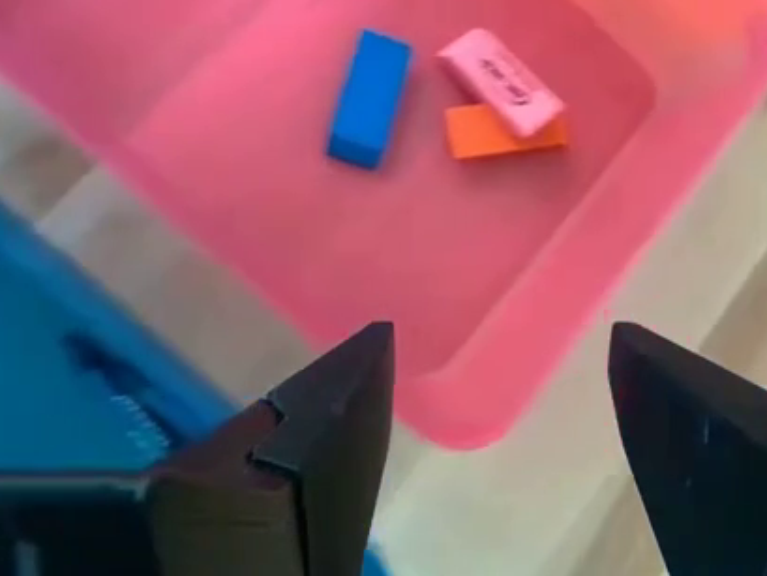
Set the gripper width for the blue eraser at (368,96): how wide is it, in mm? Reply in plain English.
The breadth of the blue eraser at (368,96) is about 23 mm.
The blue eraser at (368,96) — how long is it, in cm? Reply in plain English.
From one end to the other, the blue eraser at (368,96) is roughly 5.1 cm.
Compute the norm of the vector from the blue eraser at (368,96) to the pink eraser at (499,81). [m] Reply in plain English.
The vector from the blue eraser at (368,96) to the pink eraser at (499,81) has a length of 0.050 m.
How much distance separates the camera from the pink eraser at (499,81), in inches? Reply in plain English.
The z-distance from the camera to the pink eraser at (499,81) is 9.1 in.
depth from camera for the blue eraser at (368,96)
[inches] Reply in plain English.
The blue eraser at (368,96) is at a depth of 8.9 in.
